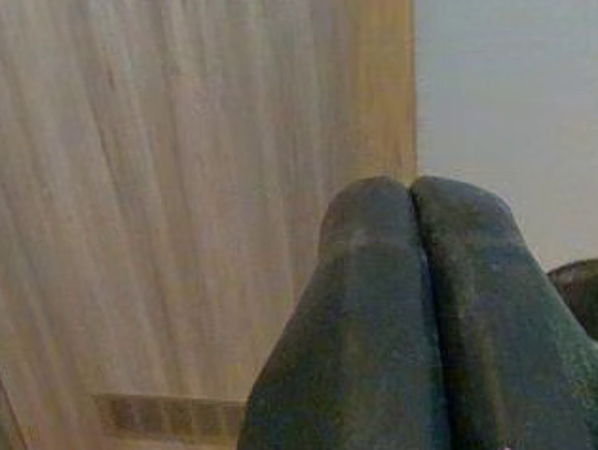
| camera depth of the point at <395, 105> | 0.557 meters |
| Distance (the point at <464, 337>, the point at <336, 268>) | 0.016 meters |
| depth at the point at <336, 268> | 0.077 meters |
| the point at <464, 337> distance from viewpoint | 0.065 meters |
